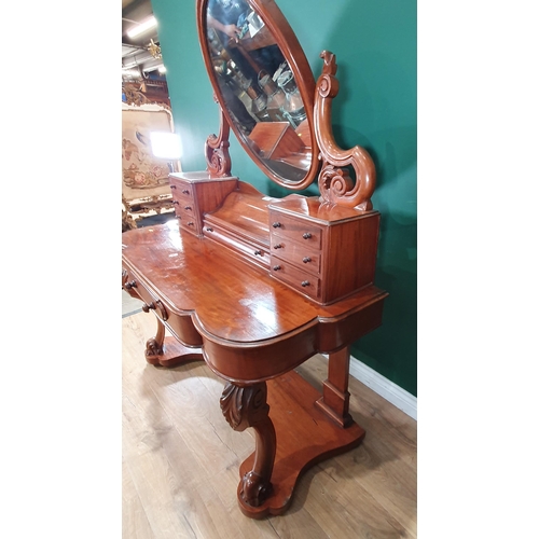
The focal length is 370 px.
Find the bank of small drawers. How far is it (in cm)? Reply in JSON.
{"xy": [296, 252], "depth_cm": 103.4}
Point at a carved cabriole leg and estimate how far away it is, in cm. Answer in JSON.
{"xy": [265, 439], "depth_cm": 109.5}
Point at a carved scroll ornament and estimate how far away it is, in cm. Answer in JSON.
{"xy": [336, 155], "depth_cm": 107.5}
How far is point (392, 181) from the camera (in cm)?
113.8
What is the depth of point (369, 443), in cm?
135.8
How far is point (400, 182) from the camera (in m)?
1.118
